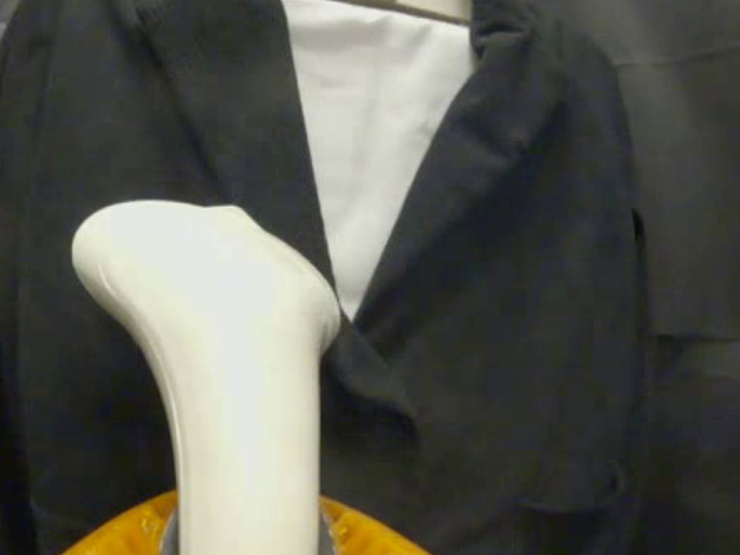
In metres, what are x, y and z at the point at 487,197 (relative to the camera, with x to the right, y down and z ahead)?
(0.060, -0.045, 0.264)

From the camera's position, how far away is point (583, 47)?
32.2 centimetres

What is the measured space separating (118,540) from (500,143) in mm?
250

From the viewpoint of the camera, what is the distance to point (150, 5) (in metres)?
0.216

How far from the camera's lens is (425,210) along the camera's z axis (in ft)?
0.815

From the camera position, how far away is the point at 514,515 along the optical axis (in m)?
0.269

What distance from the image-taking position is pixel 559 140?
0.287 meters

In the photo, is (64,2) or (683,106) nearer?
(64,2)

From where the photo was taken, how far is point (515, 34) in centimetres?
27.7

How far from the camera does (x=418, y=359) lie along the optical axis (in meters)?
0.253

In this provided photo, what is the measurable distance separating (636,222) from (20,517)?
41.8 centimetres

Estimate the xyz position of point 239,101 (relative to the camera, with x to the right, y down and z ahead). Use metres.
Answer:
(-0.056, -0.092, 0.228)

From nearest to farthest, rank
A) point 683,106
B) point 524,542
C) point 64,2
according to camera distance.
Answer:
point 64,2 → point 524,542 → point 683,106

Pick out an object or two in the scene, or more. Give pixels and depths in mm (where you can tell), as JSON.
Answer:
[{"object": "garment steamer", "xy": [225, 477]}, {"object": "white shirt", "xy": [371, 124], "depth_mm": 255}, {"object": "black jacket", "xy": [56, 321]}]

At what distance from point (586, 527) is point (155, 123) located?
1.187 feet

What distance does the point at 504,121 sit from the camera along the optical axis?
263 millimetres

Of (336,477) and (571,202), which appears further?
(571,202)

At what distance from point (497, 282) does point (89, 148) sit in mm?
208
